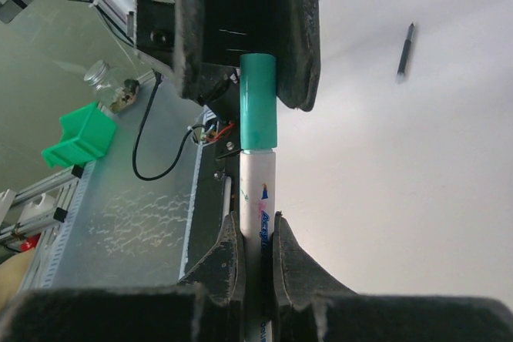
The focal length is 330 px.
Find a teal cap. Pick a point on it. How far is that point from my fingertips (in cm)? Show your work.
Where the fingertips would meet: at (261, 222), depth ~ 14.9 cm
Teal cap: at (256, 88), depth ~ 10.5 cm
Forward = object depth - fingertip depth = 10.5 - 14.9 = -4.4 cm
Right of the fingertips ~ -0.1 cm
Down from the fingertips ~ -4.7 cm
Straight-line distance = sqrt(forward**2 + right**2 + down**2) = sqrt((-4.4)**2 + (-0.1)**2 + (-4.7)**2) = 6.4 cm
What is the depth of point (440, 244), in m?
0.332
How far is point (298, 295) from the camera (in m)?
0.069
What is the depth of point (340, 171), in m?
0.439
